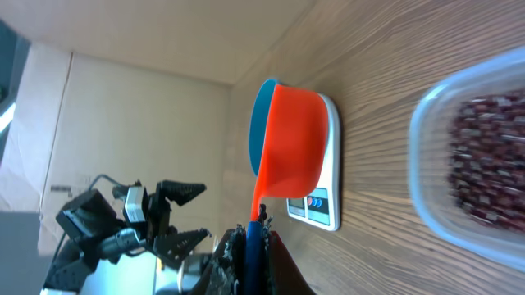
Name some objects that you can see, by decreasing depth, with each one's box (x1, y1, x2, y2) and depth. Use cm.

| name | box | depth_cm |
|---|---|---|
| blue bowl | [249, 79, 279, 175] | 51.2 |
| white digital kitchen scale | [286, 94, 340, 231] | 41.4 |
| clear plastic container | [409, 48, 525, 271] | 20.2 |
| dark red beans | [447, 90, 525, 234] | 17.9 |

